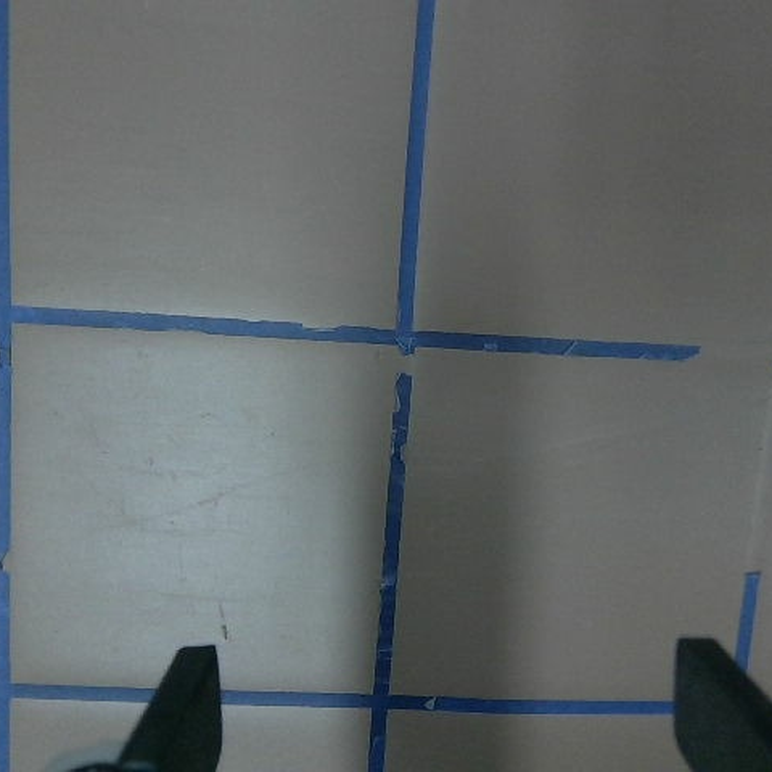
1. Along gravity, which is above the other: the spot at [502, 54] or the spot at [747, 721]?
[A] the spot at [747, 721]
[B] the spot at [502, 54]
[A] the spot at [747, 721]
